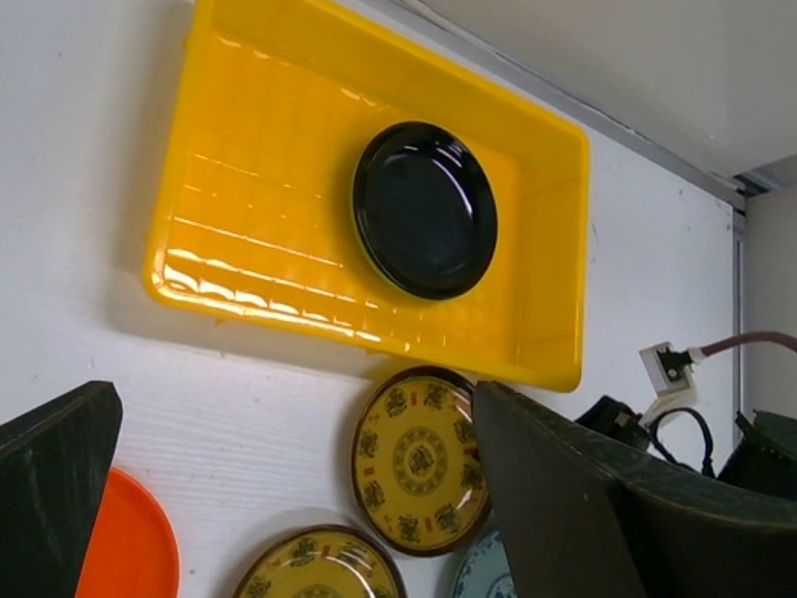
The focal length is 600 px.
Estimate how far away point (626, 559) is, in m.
0.08
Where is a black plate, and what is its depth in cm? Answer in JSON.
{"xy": [422, 193], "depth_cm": 50.1}
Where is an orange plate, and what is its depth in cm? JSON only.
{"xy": [130, 575], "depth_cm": 37.4}
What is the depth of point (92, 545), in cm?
36.6
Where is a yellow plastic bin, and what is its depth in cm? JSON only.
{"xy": [292, 78], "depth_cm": 47.4}
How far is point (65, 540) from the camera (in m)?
0.12
